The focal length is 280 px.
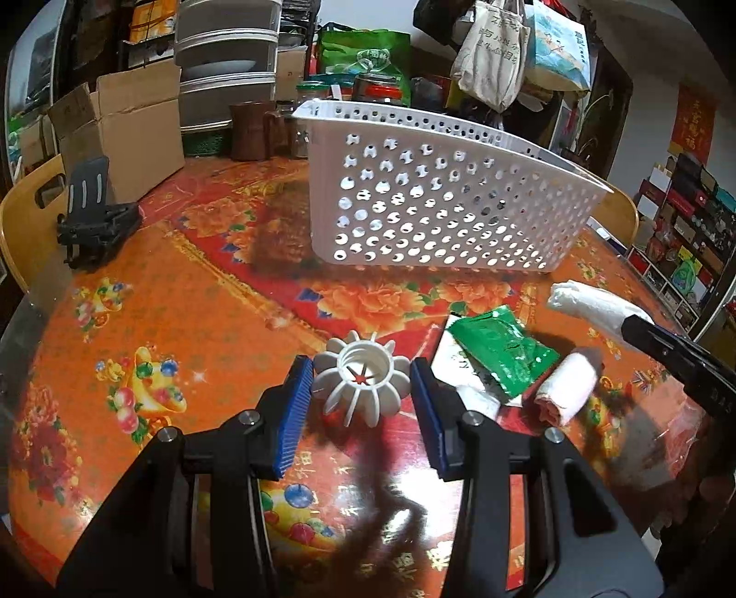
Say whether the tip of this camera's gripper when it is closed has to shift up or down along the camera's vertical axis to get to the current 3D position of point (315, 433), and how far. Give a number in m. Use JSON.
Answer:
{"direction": "down", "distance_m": 0.041}

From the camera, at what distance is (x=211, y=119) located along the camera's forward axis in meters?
0.445

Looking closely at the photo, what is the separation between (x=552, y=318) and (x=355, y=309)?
189 mm

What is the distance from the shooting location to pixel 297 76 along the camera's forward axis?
2.517 feet

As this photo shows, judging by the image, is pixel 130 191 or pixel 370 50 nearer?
pixel 130 191

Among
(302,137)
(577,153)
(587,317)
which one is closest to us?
(587,317)

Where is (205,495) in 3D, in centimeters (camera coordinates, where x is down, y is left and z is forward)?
(9.9, 7.5, 9.5)

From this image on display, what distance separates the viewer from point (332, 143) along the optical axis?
6.12 inches

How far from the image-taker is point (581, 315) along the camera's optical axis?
0.529ft

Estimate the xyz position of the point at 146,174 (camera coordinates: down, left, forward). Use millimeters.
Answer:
(-180, 330, 317)

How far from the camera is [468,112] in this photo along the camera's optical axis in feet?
3.114

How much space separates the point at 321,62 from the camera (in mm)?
866

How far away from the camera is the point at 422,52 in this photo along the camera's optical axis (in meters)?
1.027

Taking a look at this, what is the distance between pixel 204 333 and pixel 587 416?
0.290m

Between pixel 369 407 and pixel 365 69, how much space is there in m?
1.161

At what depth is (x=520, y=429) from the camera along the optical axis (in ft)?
0.476

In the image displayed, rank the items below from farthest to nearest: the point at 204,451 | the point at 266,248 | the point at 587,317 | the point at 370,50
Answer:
1. the point at 370,50
2. the point at 266,248
3. the point at 587,317
4. the point at 204,451

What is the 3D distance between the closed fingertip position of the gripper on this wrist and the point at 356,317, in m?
0.076

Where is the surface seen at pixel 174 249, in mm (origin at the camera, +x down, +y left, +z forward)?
(-42, 188, 241)

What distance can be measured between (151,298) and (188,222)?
12.7 centimetres

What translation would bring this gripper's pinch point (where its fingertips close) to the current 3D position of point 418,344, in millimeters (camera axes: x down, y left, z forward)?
(2, -41, 61)

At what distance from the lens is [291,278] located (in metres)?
0.229

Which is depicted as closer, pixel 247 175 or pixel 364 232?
pixel 364 232

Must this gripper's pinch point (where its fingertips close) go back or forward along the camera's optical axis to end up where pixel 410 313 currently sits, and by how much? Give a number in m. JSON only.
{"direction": "forward", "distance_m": 0.084}

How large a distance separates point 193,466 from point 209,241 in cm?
24.1

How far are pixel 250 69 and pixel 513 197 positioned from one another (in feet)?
1.941

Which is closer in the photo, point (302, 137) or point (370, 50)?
point (302, 137)
